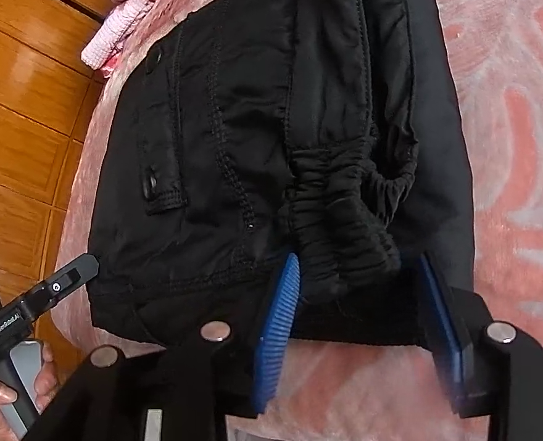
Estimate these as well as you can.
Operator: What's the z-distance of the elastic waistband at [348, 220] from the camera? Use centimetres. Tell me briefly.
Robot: Seen from the camera, the elastic waistband at [348, 220] lies at a depth of 12.8 centimetres.
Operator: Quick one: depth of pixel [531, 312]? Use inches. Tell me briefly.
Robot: In this image, the depth of pixel [531, 312] is roughly 4.6 inches.
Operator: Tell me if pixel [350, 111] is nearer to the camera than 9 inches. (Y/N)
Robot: Y
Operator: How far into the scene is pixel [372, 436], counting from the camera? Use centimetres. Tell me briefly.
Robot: Looking through the camera, pixel [372, 436] is about 16.0 centimetres away.
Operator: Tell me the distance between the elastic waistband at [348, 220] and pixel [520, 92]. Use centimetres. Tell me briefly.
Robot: The direct distance between the elastic waistband at [348, 220] and pixel [520, 92] works out to 10.5 centimetres.
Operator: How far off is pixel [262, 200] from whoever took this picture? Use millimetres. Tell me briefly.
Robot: The range from the camera to pixel [262, 200] is 160 millimetres.
